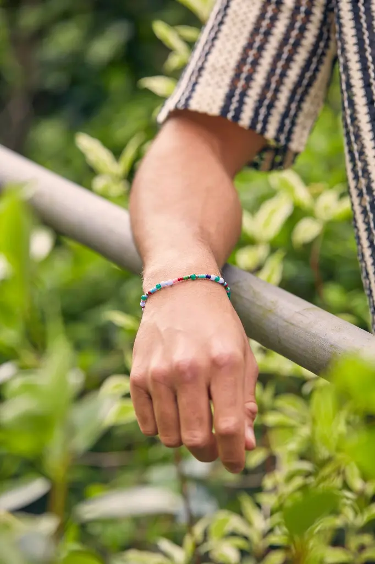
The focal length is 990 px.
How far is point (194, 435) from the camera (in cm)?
67.6
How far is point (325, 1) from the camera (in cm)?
89.8
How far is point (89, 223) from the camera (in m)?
0.872
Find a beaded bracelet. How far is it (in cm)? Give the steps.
Position in the image: (182, 280)
Endpoints: (142, 296), (222, 278)
Span in the image = √((222 − 142)² + (296 − 278)²) = 82 px
Actual span ≈ 6.1 cm
Depth = focal length × actual span ÷ span in the image = 990 × 6.1 ÷ 82 = 73.6 cm
